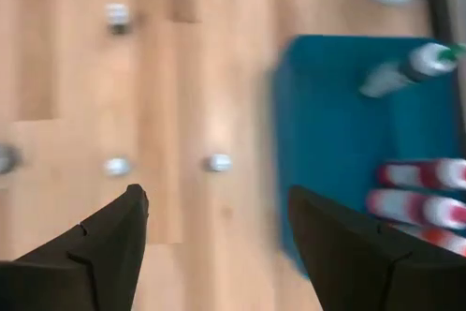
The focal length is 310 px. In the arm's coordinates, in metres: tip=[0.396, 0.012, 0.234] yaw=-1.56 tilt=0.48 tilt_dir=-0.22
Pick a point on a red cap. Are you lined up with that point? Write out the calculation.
Red cap: pixel (463, 215)
Spot straight below the gripper: (172, 183)
Offset right in the image ≈ 0.261 m
Offset up in the image ≈ -0.029 m
Image right, in the arm's axes = (cos(yaw), sin(yaw)) = (cos(-1.56), sin(-1.56)) = (0.011, -1.000)
Image up, in the arm's axes = (-sin(yaw), cos(yaw)) = (1.000, 0.011)
Move = offset right · image right + offset up · image up = 0.261 · (0.011, -1.000) + (-0.029) · (1.000, 0.011) = (-0.026, -0.261) m
Target = tip + move = (0.396, 0.012) + (-0.026, -0.261) = (0.370, -0.249) m
Length of the move = √((-0.026)² + (-0.261)²) = 0.262 m
Lined up (within 0.02 m)? 0.262 ≥ 0.02, so no
